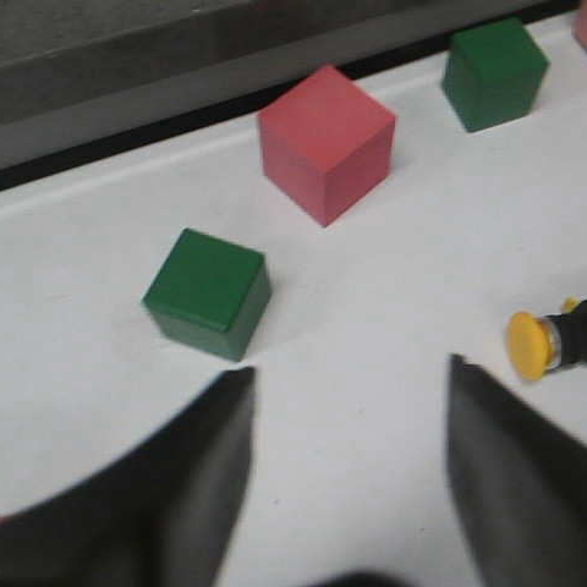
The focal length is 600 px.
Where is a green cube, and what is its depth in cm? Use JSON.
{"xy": [206, 299], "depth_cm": 30.6}
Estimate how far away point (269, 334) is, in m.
0.349
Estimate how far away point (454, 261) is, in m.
0.372
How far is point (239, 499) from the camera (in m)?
0.096
